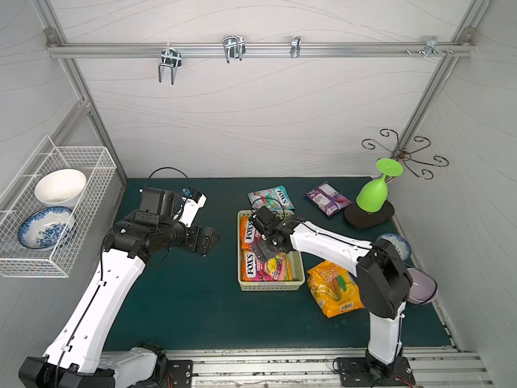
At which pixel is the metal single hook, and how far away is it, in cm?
(294, 51), 80.3 cm
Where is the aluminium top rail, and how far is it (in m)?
(235, 50), 0.790 m
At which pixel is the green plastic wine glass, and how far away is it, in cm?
(372, 196), 87.3 cm
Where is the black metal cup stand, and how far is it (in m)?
(401, 156), 0.878 m
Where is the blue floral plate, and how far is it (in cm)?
(44, 228), 66.2 cm
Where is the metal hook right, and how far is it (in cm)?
(430, 46), 79.4 cm
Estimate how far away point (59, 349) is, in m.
0.388
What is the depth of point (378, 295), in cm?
49.3
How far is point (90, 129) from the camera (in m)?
1.009
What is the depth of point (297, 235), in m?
0.635
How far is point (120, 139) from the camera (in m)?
1.113
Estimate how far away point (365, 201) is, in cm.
89.6
